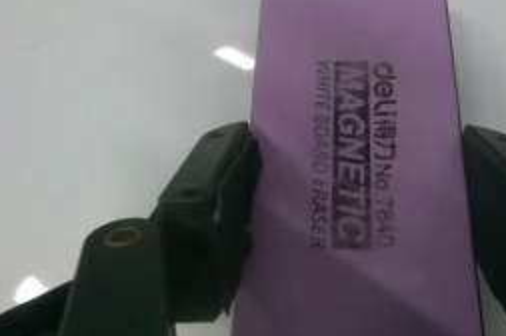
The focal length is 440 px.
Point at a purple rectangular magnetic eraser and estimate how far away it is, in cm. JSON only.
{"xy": [357, 305], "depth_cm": 8.0}
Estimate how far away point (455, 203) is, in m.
0.085
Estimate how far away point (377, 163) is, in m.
0.089
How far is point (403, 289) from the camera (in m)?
0.080
